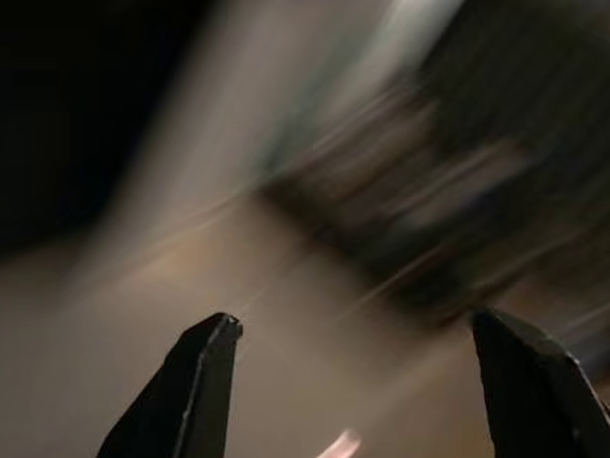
**I'd like to know how much farther the spot at pixel (x=237, y=36) is than the spot at pixel (x=185, y=406) from where the camera is. [millimetres] Answer in JSON.**
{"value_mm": 813}

**How far does the camera sit from the spot at pixel (x=481, y=325)? [millimetres] Answer in JSON.**
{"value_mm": 105}

**Estimate how far from the lens the spot at pixel (x=509, y=358) is. [millimetres] Answer in JSON.**
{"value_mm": 89}

